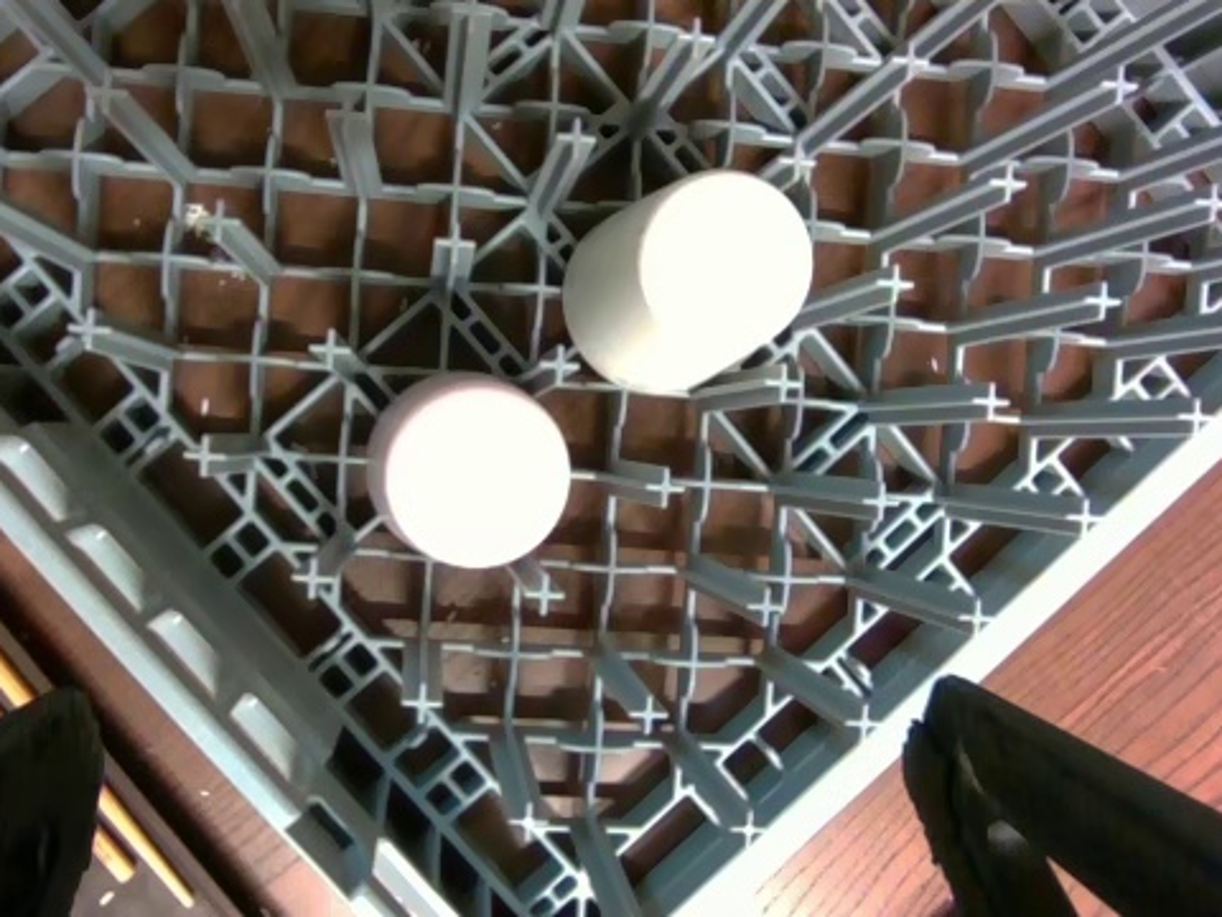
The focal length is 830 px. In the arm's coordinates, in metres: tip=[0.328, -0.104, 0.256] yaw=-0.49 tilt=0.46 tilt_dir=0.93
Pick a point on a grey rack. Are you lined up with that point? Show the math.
Grey rack: at (1113, 177)
Where the gripper would land: (450, 554)
Offset right in the image ≈ 0.291 m
Offset up in the image ≈ 0.166 m
Image right, in the arm's axes = (cos(yaw), sin(yaw)) = (cos(-0.49), sin(-0.49)) = (0.882, -0.471)
Image up, in the arm's axes = (-sin(yaw), cos(yaw)) = (0.471, 0.882)
Move = offset right × image right + offset up × image up = 0.291 × (0.882, -0.471) + 0.166 × (0.471, 0.882) = (0.335, 0.009) m
Target = tip + move = (0.328, -0.104) + (0.335, 0.009) = (0.663, -0.095) m
Distance to move = √(0.335² + 0.009²) = 0.335 m
Lined up (within 0.02 m)? 0.335 ≥ 0.02, so no
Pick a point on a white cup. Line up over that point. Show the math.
White cup: at (688, 271)
Where the gripper would land: (450, 554)
Offset right in the image ≈ 0.072 m
Offset up in the image ≈ 0.097 m
Image right, in the arm's axes = (cos(yaw), sin(yaw)) = (cos(-0.49), sin(-0.49)) = (0.882, -0.471)
Image up, in the arm's axes = (-sin(yaw), cos(yaw)) = (0.471, 0.882)
Move = offset right × image right + offset up × image up = 0.072 × (0.882, -0.471) + 0.097 × (0.471, 0.882) = (0.109, 0.052) m
Target = tip + move = (0.328, -0.104) + (0.109, 0.052) = (0.437, -0.052) m
Distance to move = √(0.109² + 0.052²) = 0.121 m
Already lined up (within 0.02 m)? 0.121 ≥ 0.02, so no
